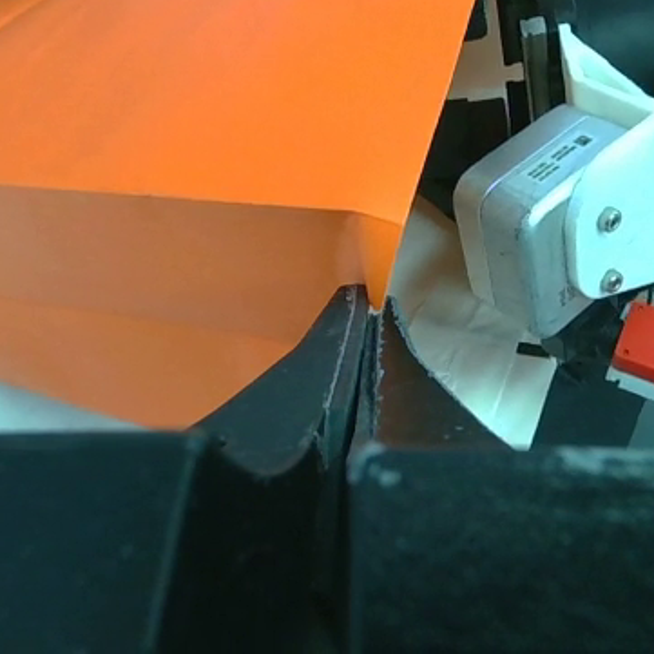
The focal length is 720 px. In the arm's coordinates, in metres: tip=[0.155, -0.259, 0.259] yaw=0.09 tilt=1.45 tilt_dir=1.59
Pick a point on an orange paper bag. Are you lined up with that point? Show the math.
Orange paper bag: pixel (107, 191)
Where the gripper would land if lowered vertically: (115, 491)
Error right in the picture ≈ -0.051 m
Error up in the picture ≈ 0.035 m
Picture right, in the arm's axes = (cos(yaw), sin(yaw)) = (cos(0.09), sin(0.09)) = (0.996, 0.090)
Picture up, in the arm's axes = (-sin(yaw), cos(yaw)) = (-0.090, 0.996)
Move = error right × picture right + error up × picture up = -0.051 × (0.996, 0.090) + 0.035 × (-0.090, 0.996) = (-0.054, 0.030) m
Goal = tip + move = (0.155, -0.259) + (-0.054, 0.030) = (0.101, -0.229) m
Length of the move = √((-0.054)² + 0.030²) = 0.062 m
Lined up (within 0.02 m)? 0.062 ≥ 0.02, so no
